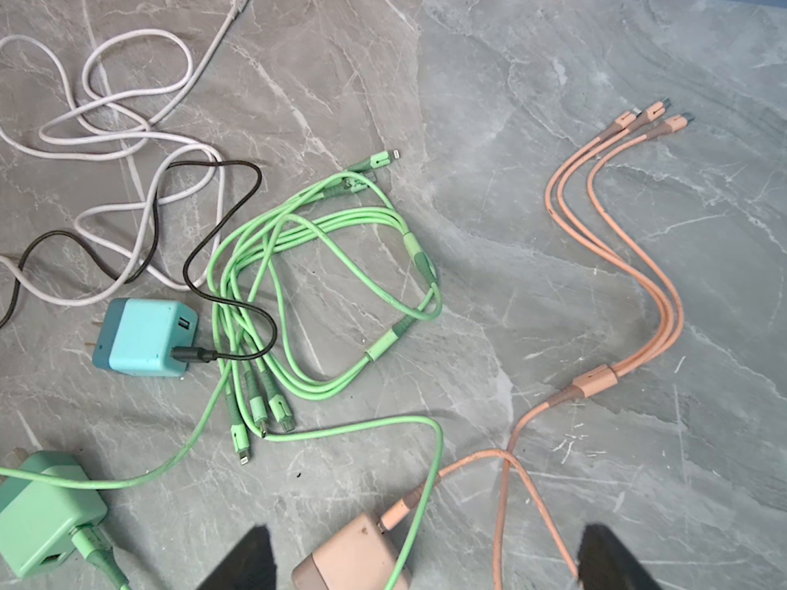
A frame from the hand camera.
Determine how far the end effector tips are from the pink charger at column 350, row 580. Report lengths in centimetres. 15.5 centimeters
